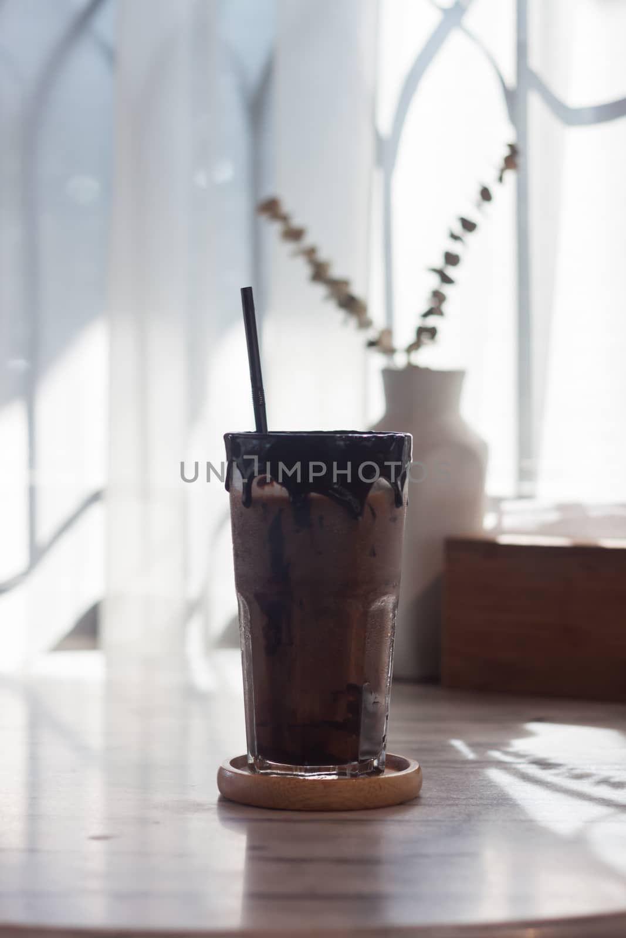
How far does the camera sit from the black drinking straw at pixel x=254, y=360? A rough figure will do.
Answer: The black drinking straw at pixel x=254, y=360 sits about 31 inches away.
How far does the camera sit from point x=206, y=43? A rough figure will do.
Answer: Point x=206, y=43 sits about 59 inches away.
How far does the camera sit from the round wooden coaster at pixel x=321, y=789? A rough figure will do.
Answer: The round wooden coaster at pixel x=321, y=789 sits about 30 inches away.
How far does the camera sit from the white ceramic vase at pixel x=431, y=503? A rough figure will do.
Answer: The white ceramic vase at pixel x=431, y=503 sits about 48 inches away.
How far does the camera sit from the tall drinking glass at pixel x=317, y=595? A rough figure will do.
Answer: The tall drinking glass at pixel x=317, y=595 sits about 30 inches away.
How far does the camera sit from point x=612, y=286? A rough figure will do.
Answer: Point x=612, y=286 sits about 54 inches away.
